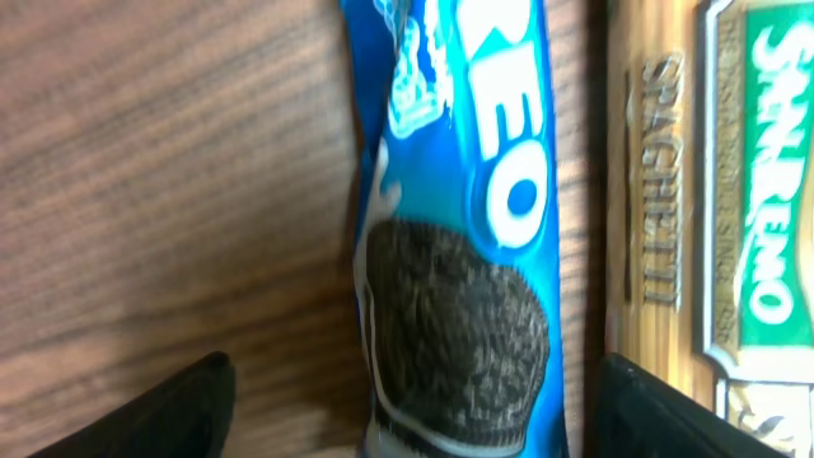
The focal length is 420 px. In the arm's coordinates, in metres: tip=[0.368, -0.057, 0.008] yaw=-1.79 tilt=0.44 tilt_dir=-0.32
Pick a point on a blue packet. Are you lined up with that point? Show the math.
Blue packet: pixel (455, 256)
Spot straight below the gripper: (404, 376)
Offset right in the picture: about 0.007 m
Offset up in the picture: about 0.029 m
Picture right, in the arm's axes = (cos(yaw), sin(yaw)) = (cos(-1.79), sin(-1.79)) = (-0.217, -0.976)
Picture up, in the arm's axes = (-sin(yaw), cos(yaw)) = (0.976, -0.217)
Move = offset right * picture right + offset up * picture up = 0.007 * (-0.217, -0.976) + 0.029 * (0.976, -0.217) = (0.027, -0.013) m
Goal = tip + move = (0.368, -0.057) + (0.027, -0.013) = (0.395, -0.070) m
Distance to move = sqrt(0.027^2 + (-0.013)^2) = 0.030 m
Lined up (within 0.02 m)? 0.030 >= 0.02, so no
